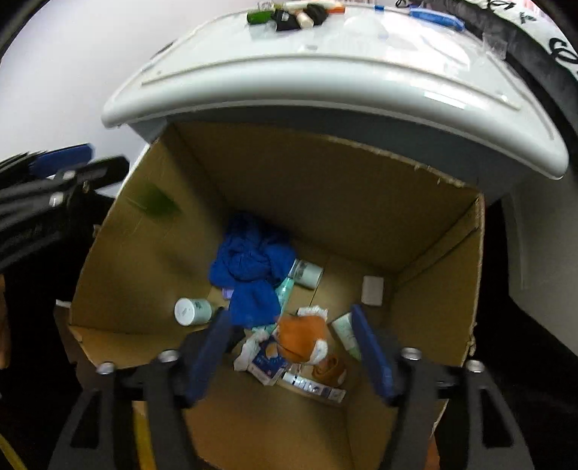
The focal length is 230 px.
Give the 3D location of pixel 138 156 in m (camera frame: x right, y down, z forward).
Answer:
(-0.446, -0.240, 0.558)

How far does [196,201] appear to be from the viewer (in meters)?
0.348

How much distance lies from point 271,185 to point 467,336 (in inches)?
10.90

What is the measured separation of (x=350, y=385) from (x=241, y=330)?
0.224 metres

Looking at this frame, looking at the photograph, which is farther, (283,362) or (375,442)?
(283,362)

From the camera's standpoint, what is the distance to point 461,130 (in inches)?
5.24

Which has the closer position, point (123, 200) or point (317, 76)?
point (317, 76)

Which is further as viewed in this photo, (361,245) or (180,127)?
(361,245)

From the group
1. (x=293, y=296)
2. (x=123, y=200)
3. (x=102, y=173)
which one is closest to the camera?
(x=102, y=173)

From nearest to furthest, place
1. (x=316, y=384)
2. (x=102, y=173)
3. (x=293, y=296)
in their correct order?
(x=102, y=173) → (x=316, y=384) → (x=293, y=296)

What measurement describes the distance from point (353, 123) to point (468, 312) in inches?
6.83

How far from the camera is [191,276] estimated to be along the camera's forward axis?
38.8cm

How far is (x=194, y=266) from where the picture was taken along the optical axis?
0.391 metres

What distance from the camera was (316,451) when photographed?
17.4cm

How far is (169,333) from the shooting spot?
1.173 feet

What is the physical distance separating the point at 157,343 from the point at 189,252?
0.161 metres

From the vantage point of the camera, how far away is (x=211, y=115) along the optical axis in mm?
216

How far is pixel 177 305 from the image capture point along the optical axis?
357mm

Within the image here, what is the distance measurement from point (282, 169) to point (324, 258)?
0.230 meters

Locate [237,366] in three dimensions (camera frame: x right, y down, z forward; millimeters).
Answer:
(-93, 232, 360)

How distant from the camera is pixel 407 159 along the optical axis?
0.164 m

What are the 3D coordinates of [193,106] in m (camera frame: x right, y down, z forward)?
(-0.093, -0.127, 0.188)
